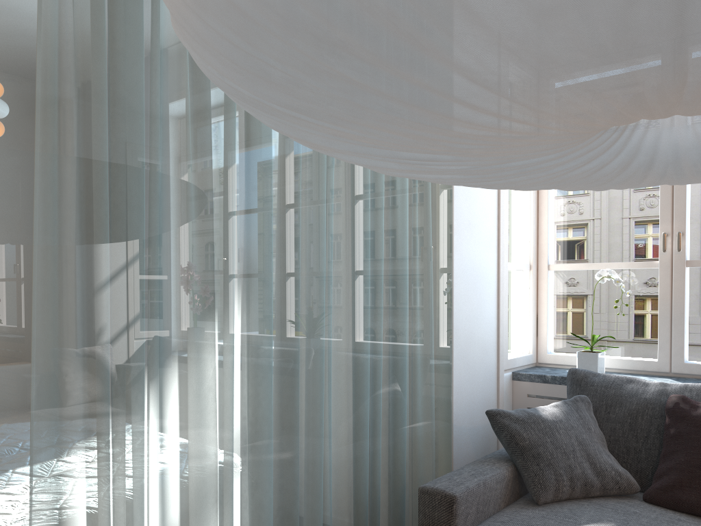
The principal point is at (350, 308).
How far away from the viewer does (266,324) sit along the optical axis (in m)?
1.84

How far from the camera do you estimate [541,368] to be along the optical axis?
3337 mm

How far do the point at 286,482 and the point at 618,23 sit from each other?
167 cm

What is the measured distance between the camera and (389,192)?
7.63 ft

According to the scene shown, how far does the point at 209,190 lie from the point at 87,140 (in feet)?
1.15

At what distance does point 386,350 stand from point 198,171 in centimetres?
103

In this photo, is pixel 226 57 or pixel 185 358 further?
pixel 185 358

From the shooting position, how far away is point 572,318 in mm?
60047

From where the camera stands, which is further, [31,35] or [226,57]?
[31,35]

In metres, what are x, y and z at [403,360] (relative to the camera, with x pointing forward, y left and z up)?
(2.42, -0.21, -0.21)

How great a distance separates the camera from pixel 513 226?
35.4 metres

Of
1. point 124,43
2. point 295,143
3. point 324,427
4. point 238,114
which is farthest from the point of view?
point 324,427

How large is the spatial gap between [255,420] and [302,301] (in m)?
0.41

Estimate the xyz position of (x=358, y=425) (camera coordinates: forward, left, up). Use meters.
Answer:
(2.20, -0.03, -0.43)

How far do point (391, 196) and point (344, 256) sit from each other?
1.23ft

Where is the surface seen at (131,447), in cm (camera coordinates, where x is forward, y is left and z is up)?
(150, 54, -34)

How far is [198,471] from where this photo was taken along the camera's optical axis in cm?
166

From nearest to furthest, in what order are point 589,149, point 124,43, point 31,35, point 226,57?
point 226,57 → point 589,149 → point 31,35 → point 124,43

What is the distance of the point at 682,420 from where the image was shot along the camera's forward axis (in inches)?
91.2

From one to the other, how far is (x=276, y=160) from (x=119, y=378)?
0.81m

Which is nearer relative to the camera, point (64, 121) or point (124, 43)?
point (64, 121)

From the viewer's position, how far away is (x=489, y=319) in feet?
9.83

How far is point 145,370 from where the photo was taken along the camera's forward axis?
153 centimetres
